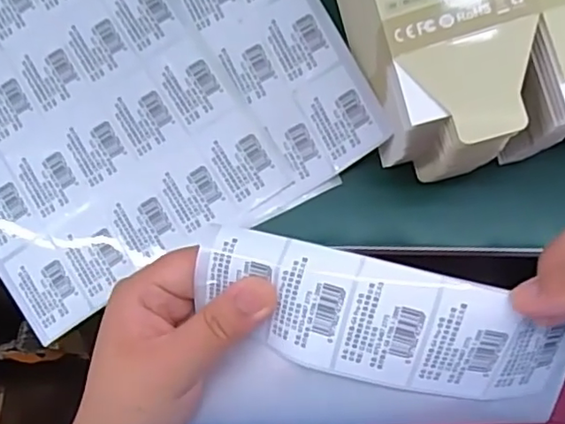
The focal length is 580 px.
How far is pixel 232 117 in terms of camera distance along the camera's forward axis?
12.90 inches

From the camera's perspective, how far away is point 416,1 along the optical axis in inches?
9.91

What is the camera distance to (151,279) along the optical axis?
0.246 m

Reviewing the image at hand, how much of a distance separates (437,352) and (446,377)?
1.4cm

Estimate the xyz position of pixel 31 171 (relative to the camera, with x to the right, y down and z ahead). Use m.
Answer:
(-0.141, -0.021, 0.326)

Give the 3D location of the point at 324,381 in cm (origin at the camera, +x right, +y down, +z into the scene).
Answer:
(1.7, 7.2, 23.7)

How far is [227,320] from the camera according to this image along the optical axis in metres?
0.233

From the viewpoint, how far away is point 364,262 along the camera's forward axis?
0.762 feet

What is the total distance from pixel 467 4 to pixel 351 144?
0.289ft

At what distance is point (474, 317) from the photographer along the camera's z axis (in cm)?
22.0

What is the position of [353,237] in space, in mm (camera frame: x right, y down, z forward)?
(37, 15, 310)

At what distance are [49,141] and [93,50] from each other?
0.058 metres

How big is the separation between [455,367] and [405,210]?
106mm

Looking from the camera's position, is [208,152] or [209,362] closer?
[209,362]

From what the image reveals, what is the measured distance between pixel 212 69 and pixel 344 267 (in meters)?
0.158

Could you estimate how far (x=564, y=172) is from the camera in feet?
1.024

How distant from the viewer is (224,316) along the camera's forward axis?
0.234 metres

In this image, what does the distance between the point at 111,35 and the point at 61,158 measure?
7.7 cm

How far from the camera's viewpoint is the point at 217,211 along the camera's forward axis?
31.7 centimetres

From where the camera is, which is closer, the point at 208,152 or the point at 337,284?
the point at 337,284

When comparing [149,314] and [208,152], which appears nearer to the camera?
[149,314]
